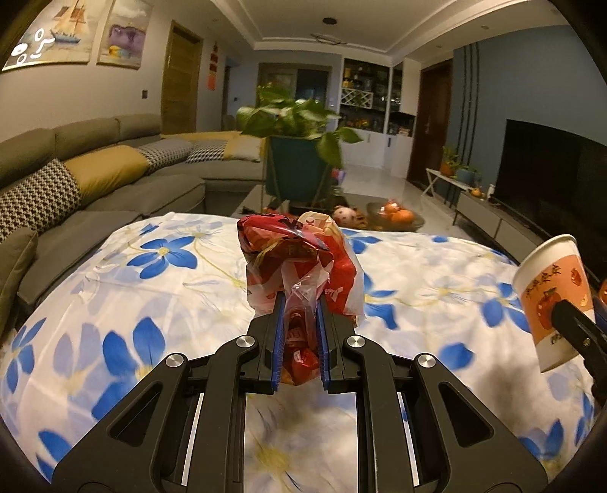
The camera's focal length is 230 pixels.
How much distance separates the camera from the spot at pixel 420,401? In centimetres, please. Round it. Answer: Depth: 5 cm.
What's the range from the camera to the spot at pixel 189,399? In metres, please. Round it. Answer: 0.05 m or so.
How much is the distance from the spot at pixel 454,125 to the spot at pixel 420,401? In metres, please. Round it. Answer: About 3.63 m apart.
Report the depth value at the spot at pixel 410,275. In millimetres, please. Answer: The camera is 289 mm from the spot at pixel 410,275.
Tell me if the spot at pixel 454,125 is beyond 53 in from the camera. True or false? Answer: true
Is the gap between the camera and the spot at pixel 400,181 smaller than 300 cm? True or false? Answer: false
